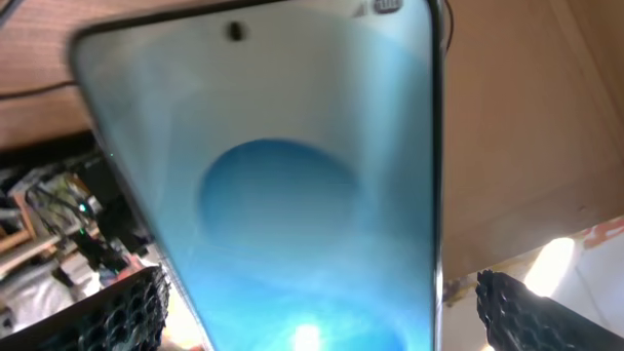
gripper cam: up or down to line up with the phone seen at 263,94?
up

